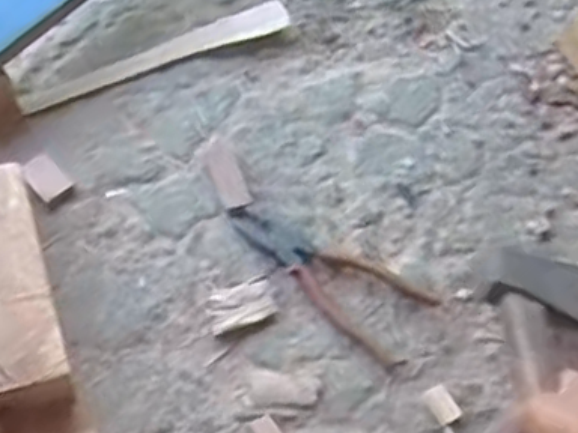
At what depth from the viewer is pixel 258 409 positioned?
78.1 cm

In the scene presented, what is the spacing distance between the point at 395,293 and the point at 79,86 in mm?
380

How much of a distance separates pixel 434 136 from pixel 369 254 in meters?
0.15

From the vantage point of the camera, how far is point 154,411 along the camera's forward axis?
77.4cm

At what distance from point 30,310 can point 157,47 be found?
13.33 inches

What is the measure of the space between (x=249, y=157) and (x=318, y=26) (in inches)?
7.23

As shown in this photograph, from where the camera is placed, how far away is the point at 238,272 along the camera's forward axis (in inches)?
32.94

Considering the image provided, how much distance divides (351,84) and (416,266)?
0.697 feet

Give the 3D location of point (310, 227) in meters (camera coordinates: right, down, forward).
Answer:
(0.020, 0.011, 0.872)

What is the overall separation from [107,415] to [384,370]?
0.24 meters

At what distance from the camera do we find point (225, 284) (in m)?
0.83

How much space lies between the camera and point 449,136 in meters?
0.93

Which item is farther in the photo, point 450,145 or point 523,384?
point 450,145

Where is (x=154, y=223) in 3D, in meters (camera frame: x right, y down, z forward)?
(-0.127, 0.006, 0.856)

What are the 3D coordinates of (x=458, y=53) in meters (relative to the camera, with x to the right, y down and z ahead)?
(0.177, -0.171, 0.979)

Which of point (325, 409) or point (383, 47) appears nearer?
point (325, 409)

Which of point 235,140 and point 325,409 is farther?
point 235,140

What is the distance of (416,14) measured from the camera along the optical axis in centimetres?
99.9

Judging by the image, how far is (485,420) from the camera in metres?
0.80

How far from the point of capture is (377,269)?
33.45 inches

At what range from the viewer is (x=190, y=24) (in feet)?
3.16
